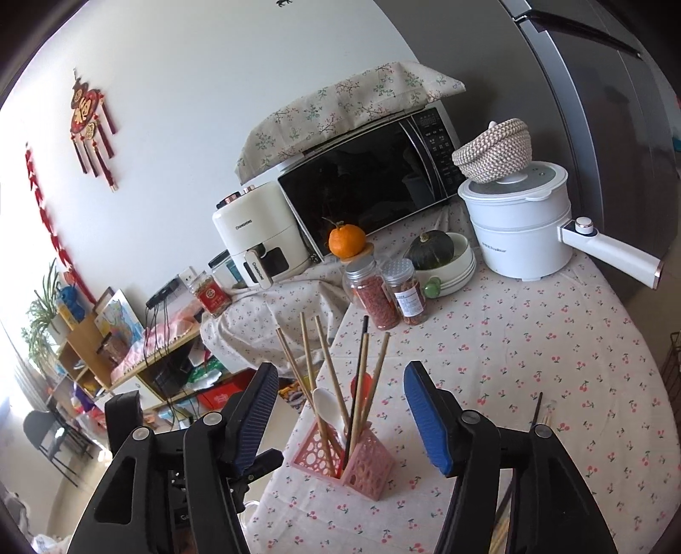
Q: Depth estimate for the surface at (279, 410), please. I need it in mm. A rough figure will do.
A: 920 mm
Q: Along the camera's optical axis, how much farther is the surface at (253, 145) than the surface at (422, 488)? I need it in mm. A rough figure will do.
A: 255 mm
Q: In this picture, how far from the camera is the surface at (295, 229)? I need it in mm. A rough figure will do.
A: 745 mm
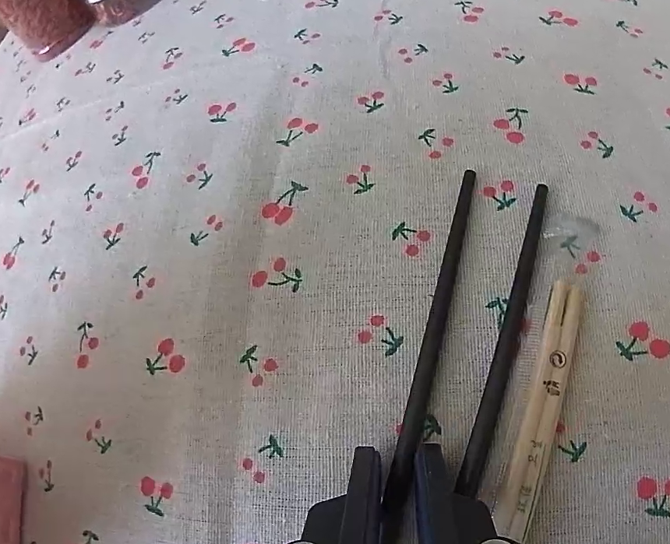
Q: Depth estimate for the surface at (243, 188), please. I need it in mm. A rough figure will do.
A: 173 mm
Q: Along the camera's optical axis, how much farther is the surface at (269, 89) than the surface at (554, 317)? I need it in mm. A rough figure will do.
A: 69 mm
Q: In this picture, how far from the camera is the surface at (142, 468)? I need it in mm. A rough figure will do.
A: 137 mm
